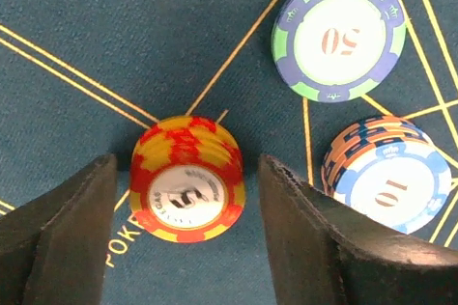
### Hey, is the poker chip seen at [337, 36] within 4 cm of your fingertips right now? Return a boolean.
false

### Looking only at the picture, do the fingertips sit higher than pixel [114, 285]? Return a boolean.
true

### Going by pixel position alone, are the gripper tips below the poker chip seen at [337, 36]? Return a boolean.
true

